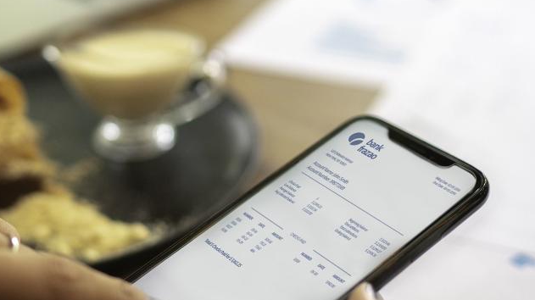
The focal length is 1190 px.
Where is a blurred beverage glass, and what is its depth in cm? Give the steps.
Location: (140, 87)
Edges: (43, 56), (220, 94)
Apparent span = sqrt((220 - 43)**2 + (94 - 56)**2) = 181 px
Actual span ~ 9.2 cm
Depth = focal length * actual span / apparent span = 1190 * 9.2 / 181 = 60.5 cm
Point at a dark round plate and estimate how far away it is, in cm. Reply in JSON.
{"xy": [66, 143], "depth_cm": 61.6}
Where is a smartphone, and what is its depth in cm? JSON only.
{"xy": [298, 258], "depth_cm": 44.3}
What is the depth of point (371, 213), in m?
0.45
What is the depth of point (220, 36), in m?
0.72
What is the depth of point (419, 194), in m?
0.45
